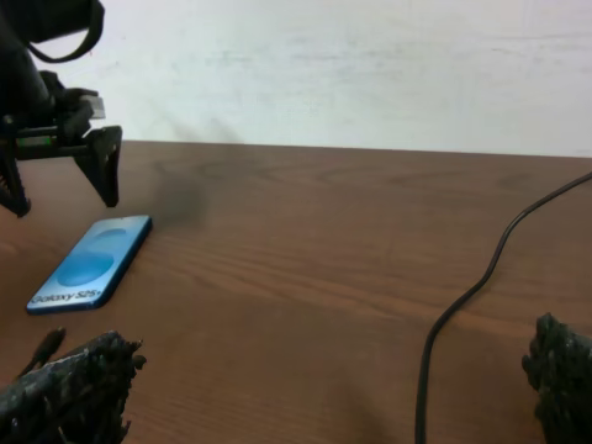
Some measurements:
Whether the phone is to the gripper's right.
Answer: no
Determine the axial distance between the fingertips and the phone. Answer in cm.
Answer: 24.6
